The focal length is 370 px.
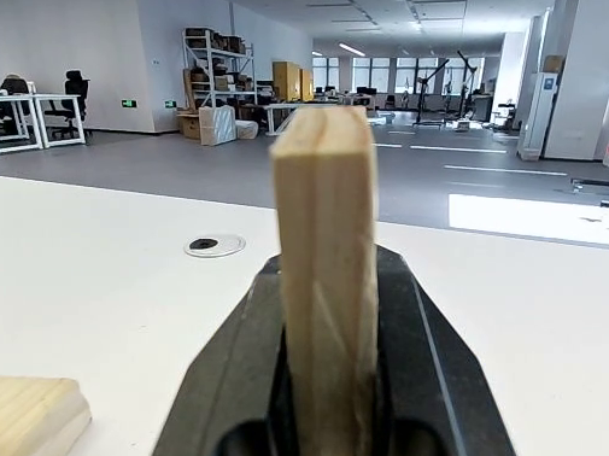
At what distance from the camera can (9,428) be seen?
14.1cm

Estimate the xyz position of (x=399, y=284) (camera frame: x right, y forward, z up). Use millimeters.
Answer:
(18, 69, -11)

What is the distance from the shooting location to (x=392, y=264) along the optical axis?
7.4cm

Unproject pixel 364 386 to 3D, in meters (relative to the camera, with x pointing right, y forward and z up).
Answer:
(0.010, 0.058, -0.025)

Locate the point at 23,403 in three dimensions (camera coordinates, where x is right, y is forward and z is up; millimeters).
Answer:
(-113, 152, -71)

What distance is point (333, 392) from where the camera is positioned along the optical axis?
0.191 feet

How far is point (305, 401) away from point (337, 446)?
11 millimetres

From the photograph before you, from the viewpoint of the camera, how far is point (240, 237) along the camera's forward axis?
34.1cm

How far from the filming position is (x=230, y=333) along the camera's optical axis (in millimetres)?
62

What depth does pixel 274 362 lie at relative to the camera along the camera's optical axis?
0.057m

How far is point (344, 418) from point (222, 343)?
0.024 metres

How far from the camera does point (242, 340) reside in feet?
0.200

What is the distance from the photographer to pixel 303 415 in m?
0.060

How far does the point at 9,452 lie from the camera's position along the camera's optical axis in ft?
0.433

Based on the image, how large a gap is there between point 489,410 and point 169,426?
0.046m
